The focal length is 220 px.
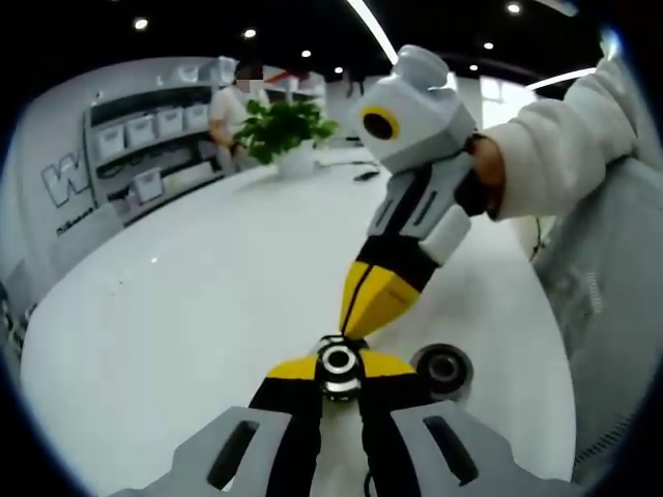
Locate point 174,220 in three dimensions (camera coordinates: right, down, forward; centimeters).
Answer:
(-47.5, -10.0, 51.5)

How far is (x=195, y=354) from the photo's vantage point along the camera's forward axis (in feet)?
0.475

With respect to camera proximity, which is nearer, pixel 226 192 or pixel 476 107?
pixel 226 192

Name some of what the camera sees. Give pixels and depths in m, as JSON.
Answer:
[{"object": "wheel", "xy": [442, 364], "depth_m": 0.107}]

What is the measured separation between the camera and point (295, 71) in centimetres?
299.8

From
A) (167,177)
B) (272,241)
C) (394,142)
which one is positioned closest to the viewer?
(394,142)

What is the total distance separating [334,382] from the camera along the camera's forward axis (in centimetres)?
11.2

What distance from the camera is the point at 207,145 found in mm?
2092

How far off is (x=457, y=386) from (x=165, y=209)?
1.022 metres

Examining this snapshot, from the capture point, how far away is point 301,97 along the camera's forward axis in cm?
323.8

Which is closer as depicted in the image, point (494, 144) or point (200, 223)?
point (494, 144)

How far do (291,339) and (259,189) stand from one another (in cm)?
57.7

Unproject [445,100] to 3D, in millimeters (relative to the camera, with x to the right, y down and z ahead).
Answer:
(69, -96, 100)

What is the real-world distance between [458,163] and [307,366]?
5.53 inches

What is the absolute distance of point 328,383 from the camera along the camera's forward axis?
11.2 centimetres

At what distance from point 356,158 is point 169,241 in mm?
902

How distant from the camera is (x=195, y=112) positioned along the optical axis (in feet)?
4.926

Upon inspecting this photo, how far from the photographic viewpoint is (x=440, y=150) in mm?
119
